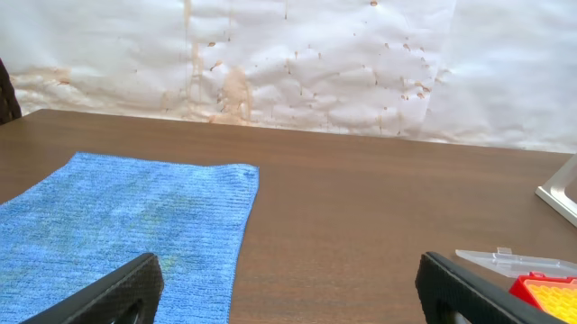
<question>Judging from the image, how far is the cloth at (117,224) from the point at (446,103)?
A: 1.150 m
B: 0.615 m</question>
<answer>B</answer>
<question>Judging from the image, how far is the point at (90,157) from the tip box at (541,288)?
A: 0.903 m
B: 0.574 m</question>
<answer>B</answer>
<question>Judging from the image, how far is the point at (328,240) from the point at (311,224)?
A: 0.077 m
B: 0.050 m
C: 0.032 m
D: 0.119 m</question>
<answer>C</answer>
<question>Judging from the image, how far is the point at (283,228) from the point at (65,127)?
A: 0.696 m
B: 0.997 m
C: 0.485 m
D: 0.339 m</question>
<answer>C</answer>
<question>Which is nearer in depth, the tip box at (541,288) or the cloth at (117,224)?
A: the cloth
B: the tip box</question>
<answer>B</answer>
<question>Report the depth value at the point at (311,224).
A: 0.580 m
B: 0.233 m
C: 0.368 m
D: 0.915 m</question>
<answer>C</answer>
